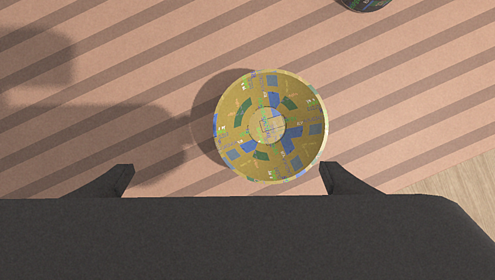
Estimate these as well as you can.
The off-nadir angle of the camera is 5 deg.
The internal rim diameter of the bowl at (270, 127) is 0.098 m.
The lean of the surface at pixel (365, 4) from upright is 0 deg.
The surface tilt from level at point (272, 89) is 56 deg.
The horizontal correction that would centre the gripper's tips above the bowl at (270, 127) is 0.034 m.
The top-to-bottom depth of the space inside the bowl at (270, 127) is 0.045 m.
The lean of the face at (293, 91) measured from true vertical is 33 deg.
